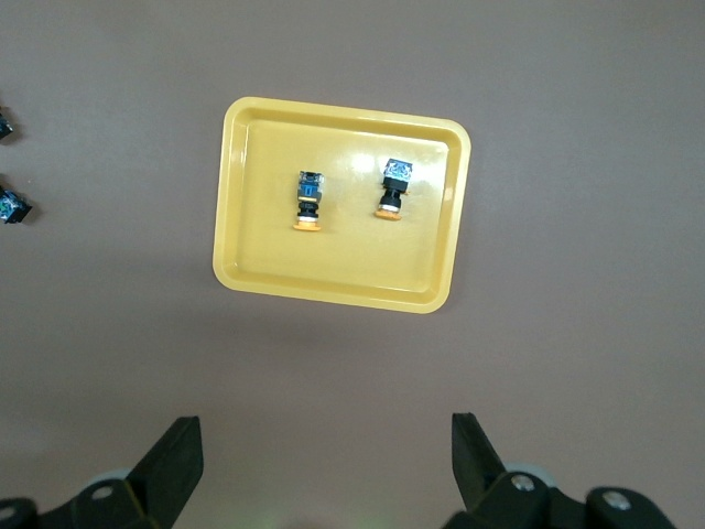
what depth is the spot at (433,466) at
about 65.0 cm

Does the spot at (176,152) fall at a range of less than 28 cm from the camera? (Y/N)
N

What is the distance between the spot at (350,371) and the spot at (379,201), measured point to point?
about 25.5 cm

